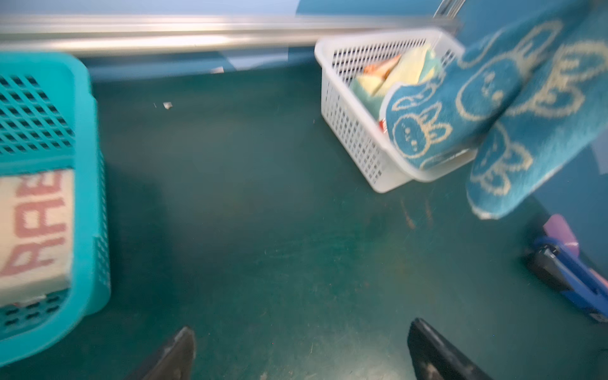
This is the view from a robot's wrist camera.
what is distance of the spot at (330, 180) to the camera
Maybe 0.349 m.
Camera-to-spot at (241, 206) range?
0.297 m or so.
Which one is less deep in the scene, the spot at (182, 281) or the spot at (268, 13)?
Should be the spot at (182, 281).
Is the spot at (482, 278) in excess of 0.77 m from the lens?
No.
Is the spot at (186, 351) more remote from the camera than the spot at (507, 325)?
No.
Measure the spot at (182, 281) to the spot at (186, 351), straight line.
Best guess: 0.186 m.
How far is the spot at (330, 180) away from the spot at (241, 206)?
Around 0.146 m, point to point.
